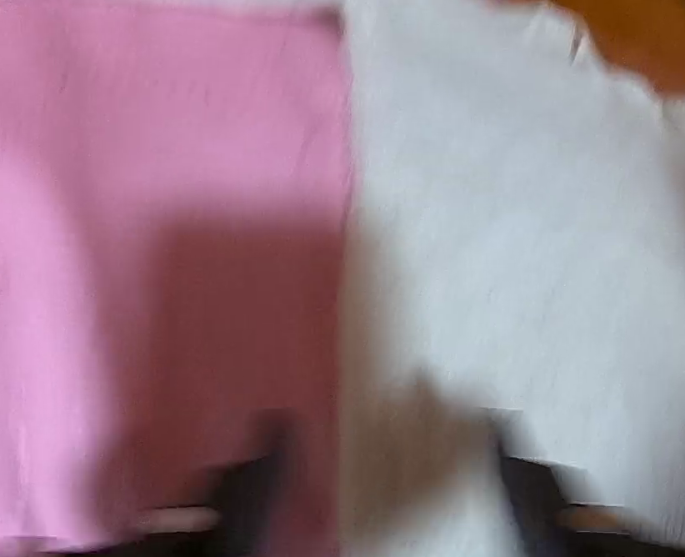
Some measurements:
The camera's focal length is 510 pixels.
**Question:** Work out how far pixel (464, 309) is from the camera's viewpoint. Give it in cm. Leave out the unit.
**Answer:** 22.1

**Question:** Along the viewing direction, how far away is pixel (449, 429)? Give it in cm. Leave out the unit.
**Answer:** 19.0

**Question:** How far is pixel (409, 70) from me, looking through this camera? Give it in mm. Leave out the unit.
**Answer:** 296

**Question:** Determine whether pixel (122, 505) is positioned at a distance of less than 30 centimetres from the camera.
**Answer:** yes

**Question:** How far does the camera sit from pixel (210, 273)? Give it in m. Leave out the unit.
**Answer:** 0.184

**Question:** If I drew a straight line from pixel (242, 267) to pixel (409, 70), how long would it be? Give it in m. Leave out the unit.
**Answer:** 0.180

